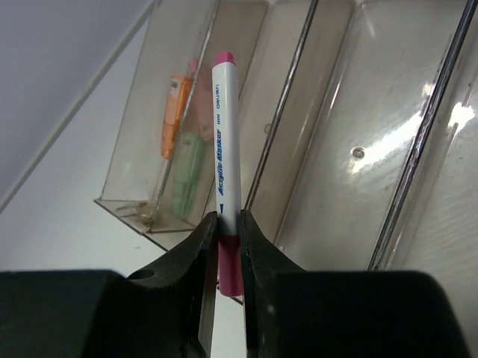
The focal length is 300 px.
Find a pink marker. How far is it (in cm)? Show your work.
Pixel: (225, 71)
Edge pixels: (224, 52), (231, 296)
Apparent size = sqrt((231 - 224)**2 + (296 - 52)**2) = 244 px
True size ~ 12.0 cm
Depth = focal length * true size / apparent size = 300 * 12.0 / 244 = 14.8 cm
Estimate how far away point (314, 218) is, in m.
0.23
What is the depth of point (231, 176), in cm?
14.4
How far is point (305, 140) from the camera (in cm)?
23.3
